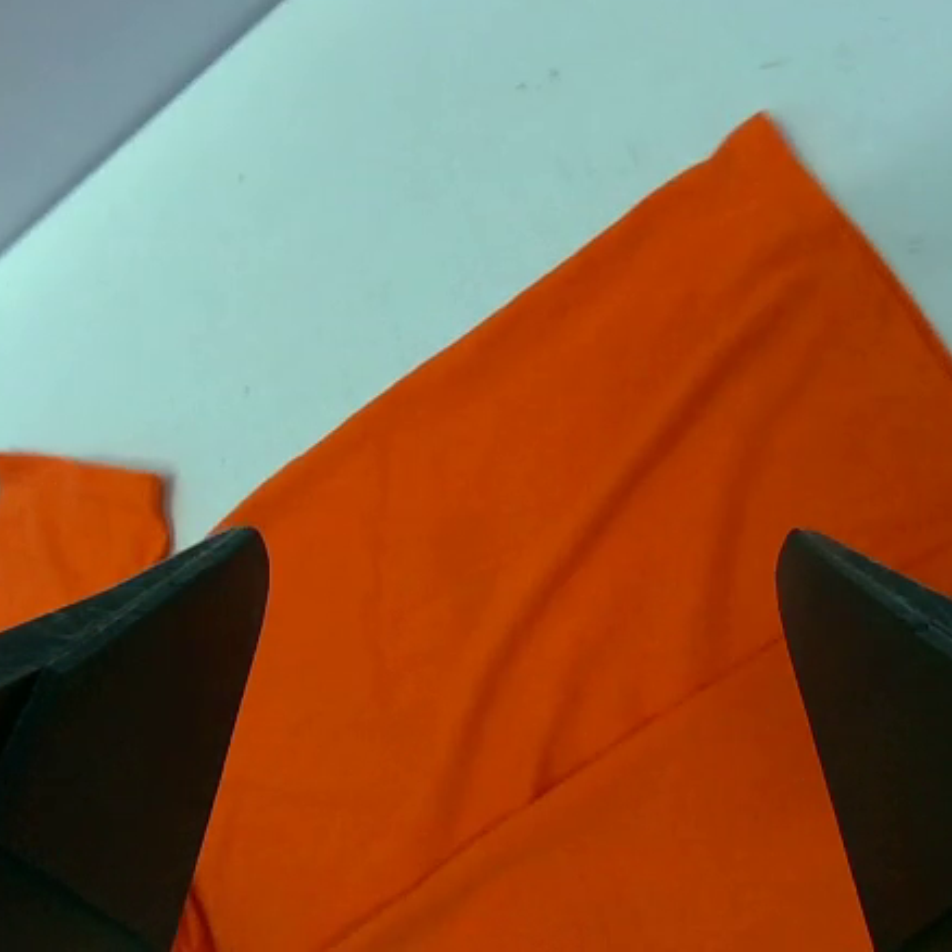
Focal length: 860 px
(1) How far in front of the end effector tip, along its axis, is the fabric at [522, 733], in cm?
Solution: 4.6 cm.
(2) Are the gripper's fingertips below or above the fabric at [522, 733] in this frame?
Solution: Above.
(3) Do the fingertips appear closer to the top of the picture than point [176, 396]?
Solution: No.
